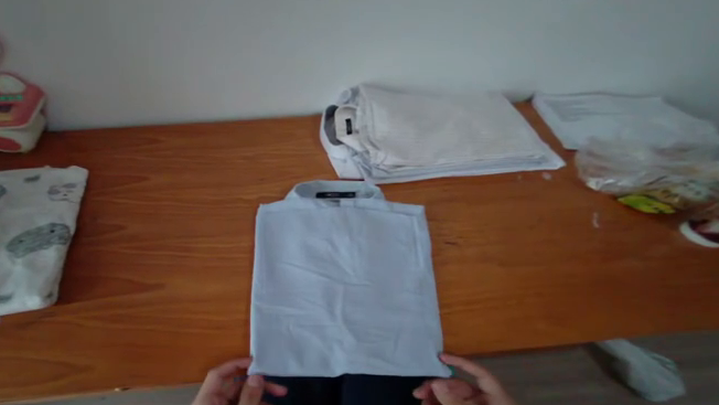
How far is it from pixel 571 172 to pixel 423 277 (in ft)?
1.274

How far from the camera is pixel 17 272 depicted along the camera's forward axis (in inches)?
13.66

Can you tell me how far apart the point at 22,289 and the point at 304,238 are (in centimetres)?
36.4

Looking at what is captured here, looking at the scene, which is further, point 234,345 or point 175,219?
point 175,219

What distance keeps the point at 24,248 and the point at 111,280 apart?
0.458 feet

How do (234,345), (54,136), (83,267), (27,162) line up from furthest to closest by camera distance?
(54,136), (27,162), (83,267), (234,345)

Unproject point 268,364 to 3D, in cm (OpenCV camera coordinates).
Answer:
(-9.5, 22.9, 32.6)

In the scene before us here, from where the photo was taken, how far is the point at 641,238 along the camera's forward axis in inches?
23.06

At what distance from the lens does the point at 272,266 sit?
0.423 meters

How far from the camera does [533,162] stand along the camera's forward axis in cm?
65.3

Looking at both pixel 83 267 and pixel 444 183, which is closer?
pixel 83 267

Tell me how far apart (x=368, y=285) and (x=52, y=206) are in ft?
1.592

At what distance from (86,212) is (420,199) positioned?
52.3 centimetres

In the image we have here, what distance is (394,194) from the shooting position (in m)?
0.591

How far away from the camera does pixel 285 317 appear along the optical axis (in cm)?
37.1

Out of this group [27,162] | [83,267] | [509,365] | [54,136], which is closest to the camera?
[83,267]

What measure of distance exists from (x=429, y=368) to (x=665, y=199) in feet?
1.610

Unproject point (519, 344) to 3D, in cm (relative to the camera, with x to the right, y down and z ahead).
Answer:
(18.5, 22.3, 42.2)

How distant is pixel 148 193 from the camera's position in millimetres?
498

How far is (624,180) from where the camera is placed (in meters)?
0.615

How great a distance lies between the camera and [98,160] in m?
0.540

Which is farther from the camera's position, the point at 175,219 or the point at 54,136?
the point at 54,136

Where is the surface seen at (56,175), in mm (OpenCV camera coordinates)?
(-488, -65, 483)
